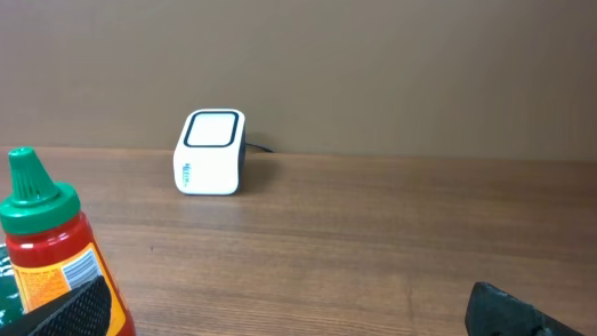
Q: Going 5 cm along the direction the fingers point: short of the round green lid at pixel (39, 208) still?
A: Yep.
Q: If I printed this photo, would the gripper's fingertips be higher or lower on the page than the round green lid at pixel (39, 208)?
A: Lower.
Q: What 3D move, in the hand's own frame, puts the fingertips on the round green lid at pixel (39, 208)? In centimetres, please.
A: 14.0 to the left / 3.7 down / 10.4 forward
